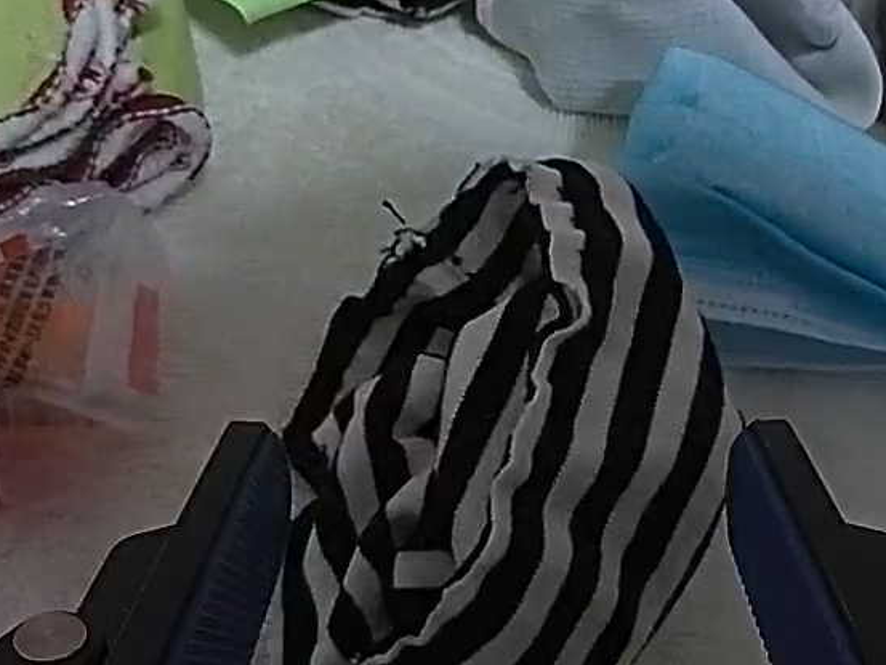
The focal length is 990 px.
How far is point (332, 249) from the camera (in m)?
0.18
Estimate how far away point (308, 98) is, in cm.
20.4
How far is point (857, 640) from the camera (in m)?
0.08
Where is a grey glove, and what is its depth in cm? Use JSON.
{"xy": [649, 0], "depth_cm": 19.1}
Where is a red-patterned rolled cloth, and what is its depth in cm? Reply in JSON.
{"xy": [56, 0], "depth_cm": 15.4}
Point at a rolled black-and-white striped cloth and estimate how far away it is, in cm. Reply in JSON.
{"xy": [505, 465], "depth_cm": 11.7}
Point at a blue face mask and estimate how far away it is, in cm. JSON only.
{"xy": [809, 225], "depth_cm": 16.5}
